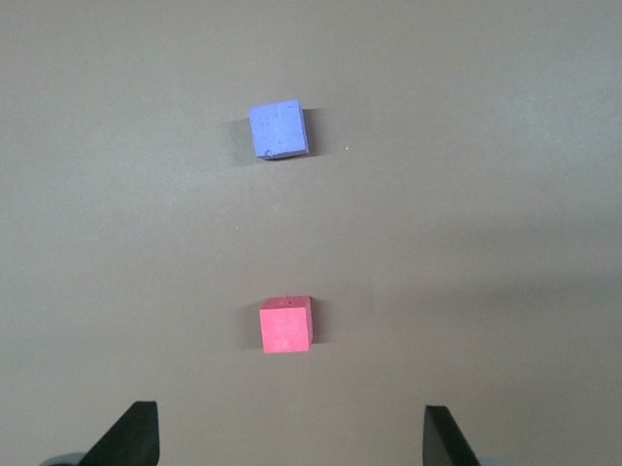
Along the tool axis, the purple-blue cube @ 278,127 sits beyond the tool tip by 39.0 centimetres.
I need to move sideways to line up with the purple-blue cube @ 278,127, and the move is 4.0 centimetres to the left.
To center on the pinkish-red cube @ 286,314, the arm must translate left.
The picture puts the pinkish-red cube @ 286,314 at a depth of 56.8 centimetres.
